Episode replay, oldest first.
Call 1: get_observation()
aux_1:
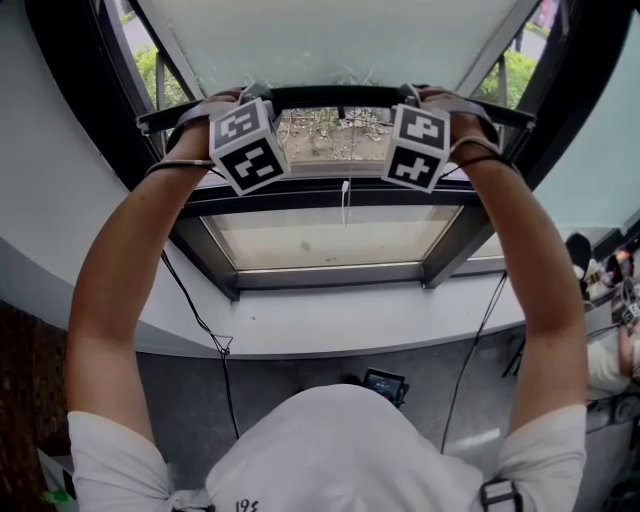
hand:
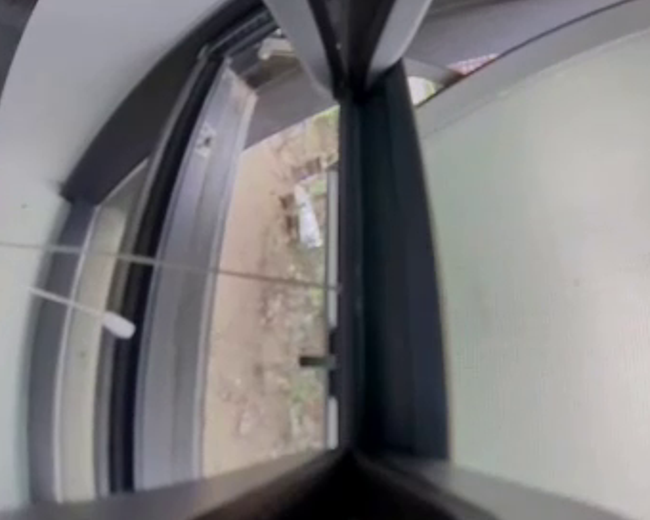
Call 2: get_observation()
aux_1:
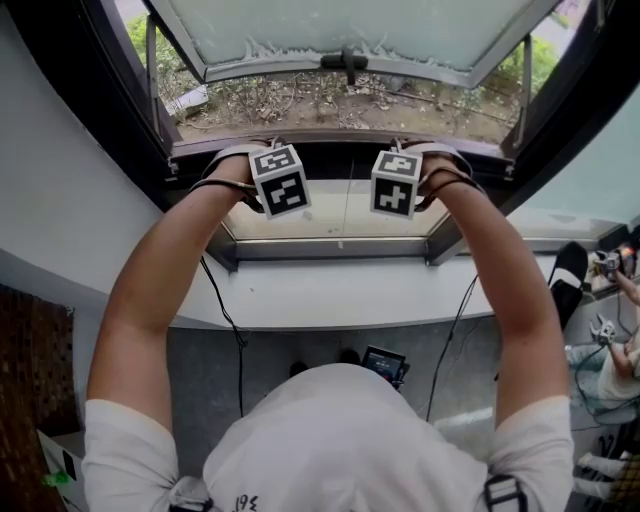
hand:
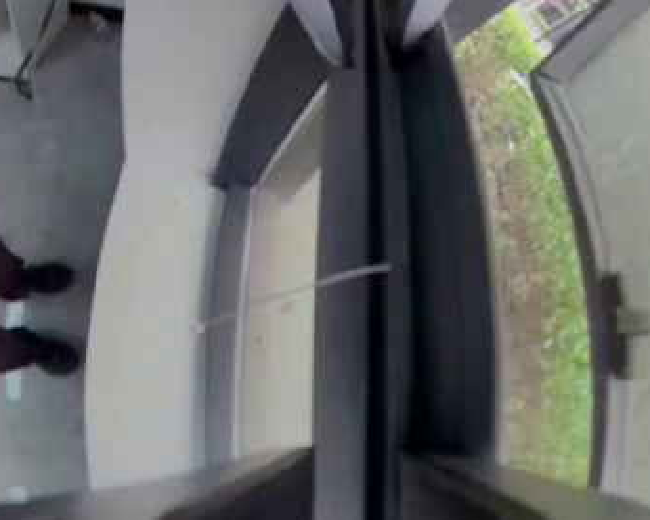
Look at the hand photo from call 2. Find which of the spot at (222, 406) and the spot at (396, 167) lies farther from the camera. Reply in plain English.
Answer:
Between the spot at (222, 406) and the spot at (396, 167), the one lying at greater depth is the spot at (222, 406).
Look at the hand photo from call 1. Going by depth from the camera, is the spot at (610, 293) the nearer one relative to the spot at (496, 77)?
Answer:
Yep
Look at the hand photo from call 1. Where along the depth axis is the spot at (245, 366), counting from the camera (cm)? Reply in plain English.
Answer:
The spot at (245, 366) sits 138.1 cm from the camera.
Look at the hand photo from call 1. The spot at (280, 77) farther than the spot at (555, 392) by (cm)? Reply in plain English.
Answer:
Measured from the camera, the spot at (280, 77) sits behind the spot at (555, 392) by 23.5 cm.
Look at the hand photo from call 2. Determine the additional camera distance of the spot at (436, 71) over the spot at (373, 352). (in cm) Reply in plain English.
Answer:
Measured from the camera, the spot at (436, 71) sits behind the spot at (373, 352) by 3.2 cm.
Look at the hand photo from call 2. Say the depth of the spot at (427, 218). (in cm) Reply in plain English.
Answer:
As far as I can tell, the spot at (427, 218) is 12.8 cm from the camera.
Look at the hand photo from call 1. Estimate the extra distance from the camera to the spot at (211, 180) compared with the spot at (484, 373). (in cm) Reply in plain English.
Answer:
The distance from the camera to the spot at (211, 180) exceeds that to the spot at (484, 373) by 7.6 cm.
